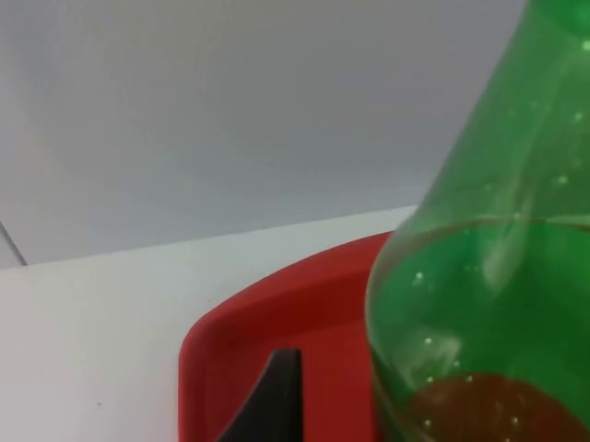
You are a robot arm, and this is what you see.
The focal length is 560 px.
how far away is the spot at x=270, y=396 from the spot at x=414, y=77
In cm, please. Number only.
24

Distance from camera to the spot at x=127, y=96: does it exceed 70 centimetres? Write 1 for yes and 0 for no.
0

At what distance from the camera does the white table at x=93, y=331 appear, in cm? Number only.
31

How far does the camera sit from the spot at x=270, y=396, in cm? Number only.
9

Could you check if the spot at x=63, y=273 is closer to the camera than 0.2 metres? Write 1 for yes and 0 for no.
0

